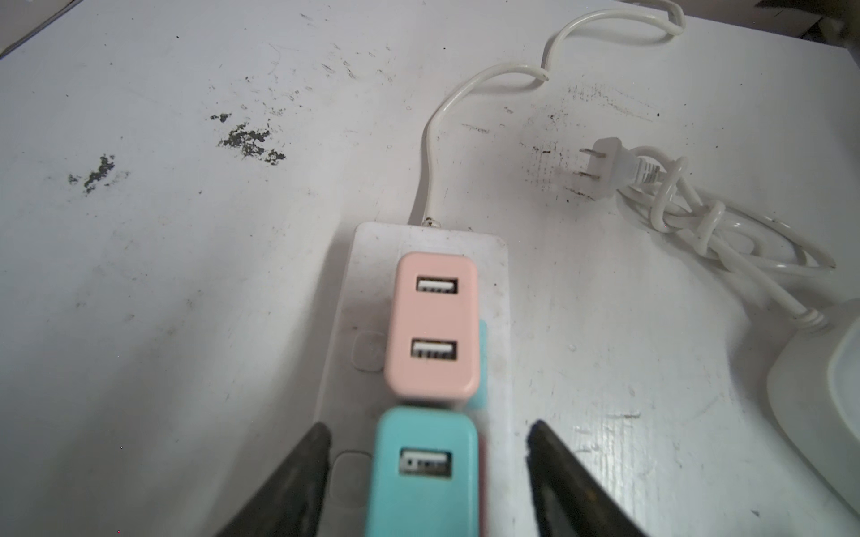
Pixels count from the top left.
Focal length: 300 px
With y measured downward from the top of the image, whose center has the higher y number, the power strip or the teal plug at <423, 469>?
The teal plug
If a depth image from this camera shows near things brighter, would the teal plug at <423, 469> appear darker than the power strip?
No
